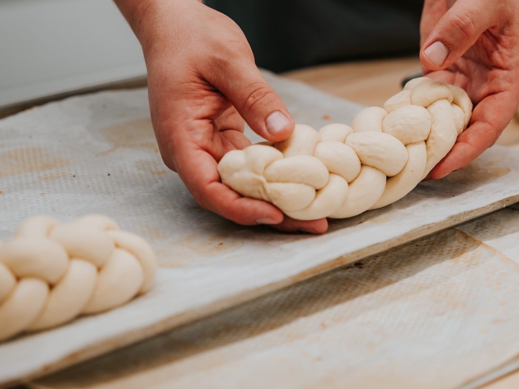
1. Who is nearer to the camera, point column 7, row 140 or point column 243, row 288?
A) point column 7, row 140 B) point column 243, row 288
B)
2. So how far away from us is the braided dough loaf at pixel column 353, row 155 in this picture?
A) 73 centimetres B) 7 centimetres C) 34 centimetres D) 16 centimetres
A)
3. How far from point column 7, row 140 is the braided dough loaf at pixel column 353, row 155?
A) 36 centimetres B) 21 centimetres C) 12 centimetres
A)
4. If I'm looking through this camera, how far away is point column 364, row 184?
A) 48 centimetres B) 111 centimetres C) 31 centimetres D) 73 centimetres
D)
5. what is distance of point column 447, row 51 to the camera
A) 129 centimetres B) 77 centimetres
B)
